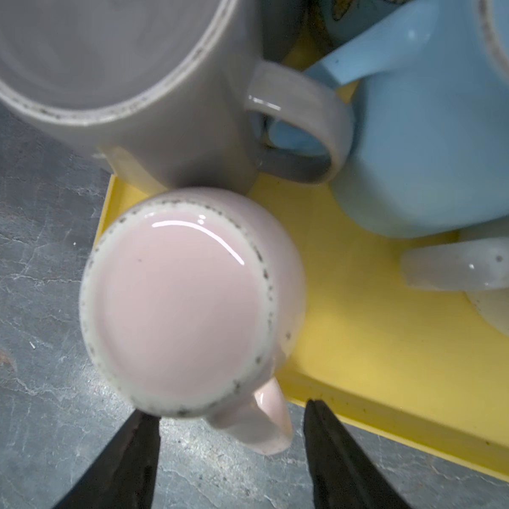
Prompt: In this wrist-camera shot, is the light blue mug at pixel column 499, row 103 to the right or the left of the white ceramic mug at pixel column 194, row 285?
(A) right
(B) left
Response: (A) right

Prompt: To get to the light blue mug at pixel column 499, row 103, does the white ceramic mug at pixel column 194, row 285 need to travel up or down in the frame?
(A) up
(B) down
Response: (A) up

